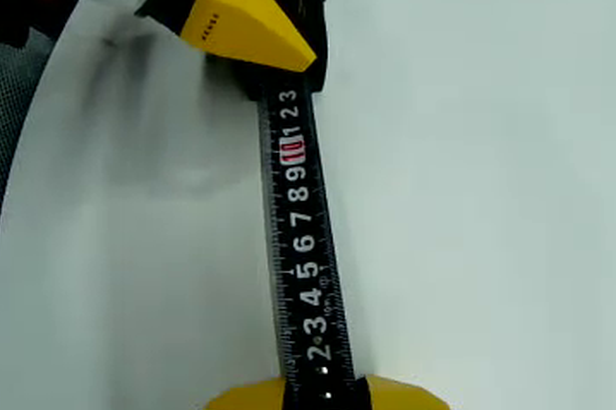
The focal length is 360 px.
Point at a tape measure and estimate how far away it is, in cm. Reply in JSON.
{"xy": [313, 333], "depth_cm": 11.1}
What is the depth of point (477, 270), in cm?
13.9
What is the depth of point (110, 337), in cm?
13.7
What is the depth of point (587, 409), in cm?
11.3
